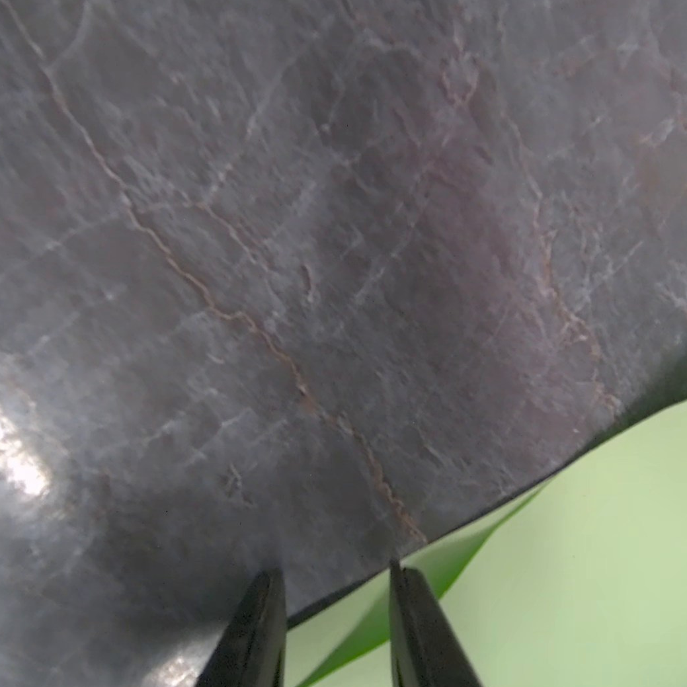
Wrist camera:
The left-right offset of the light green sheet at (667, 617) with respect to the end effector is 0.101 m to the right.
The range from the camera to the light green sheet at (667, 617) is 0.132 m.
